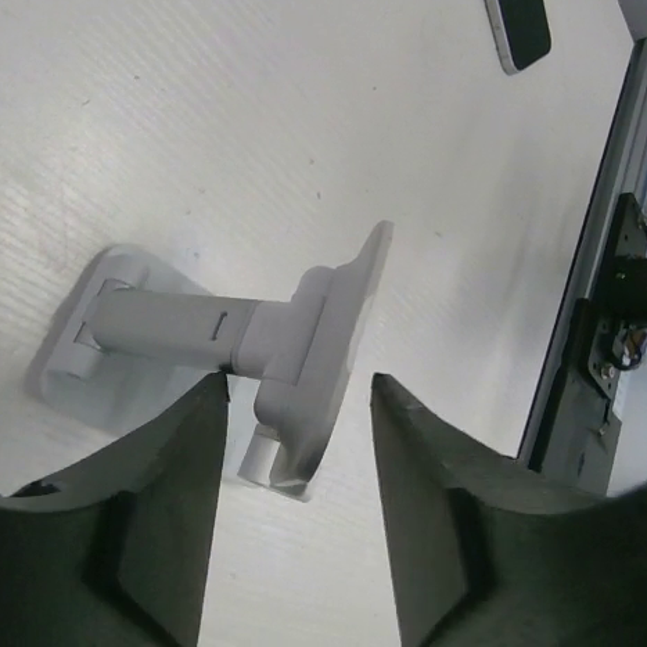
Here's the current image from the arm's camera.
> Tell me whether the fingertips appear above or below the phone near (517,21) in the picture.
The fingertips appear below the phone near (517,21) in the picture.
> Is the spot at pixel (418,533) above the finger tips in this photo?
No.
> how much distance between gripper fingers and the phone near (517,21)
37 cm in a straight line.
